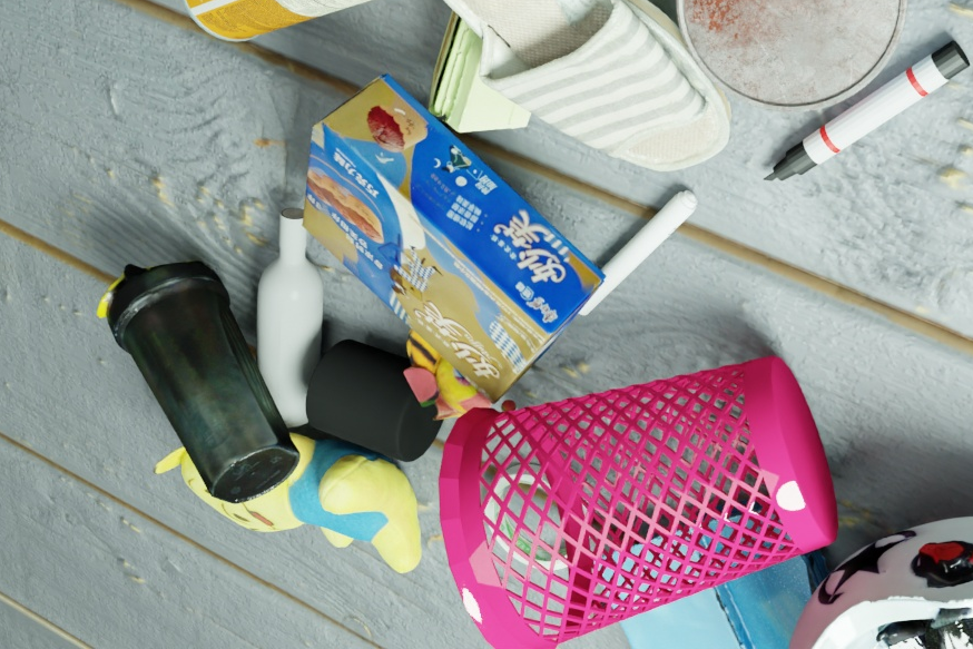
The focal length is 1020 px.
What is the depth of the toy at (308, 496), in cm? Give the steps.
Edge pixels: (157, 462), (420, 538)
Real size across the line of sight ≈ 24.1 cm
Apparent size = √((420 − 157)² + (538 − 462)²) = 274 px
Distance from the camera = focal length × real size / apparent size = 1020 × 24.1 / 274 = 89.7 cm
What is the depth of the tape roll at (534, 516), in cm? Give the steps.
Edge pixels: (533, 459), (559, 573)
Real size across the line of sight ≈ 9.8 cm
Apparent size = √((559 − 533)² + (573 − 459)²) = 117 px
Distance from the camera = focal length × real size / apparent size = 1020 × 9.8 / 117 = 85.4 cm
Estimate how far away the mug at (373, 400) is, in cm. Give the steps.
Edge pixels: (310, 376), (441, 425)
Real size across the line of sight ≈ 11.6 cm
Apparent size = √((441 − 310)² + (425 − 376)²) = 140 px
Distance from the camera = focal length × real size / apparent size = 1020 × 11.6 / 140 = 84.5 cm
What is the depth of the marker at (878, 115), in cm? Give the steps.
Edge pixels: (767, 180), (964, 51)
Real size across the line of sight ≈ 14.6 cm
Apparent size = √((964 − 767)² + (180 − 51)²) = 235 px
Distance from the camera = focal length × real size / apparent size = 1020 × 14.6 / 235 = 63.4 cm
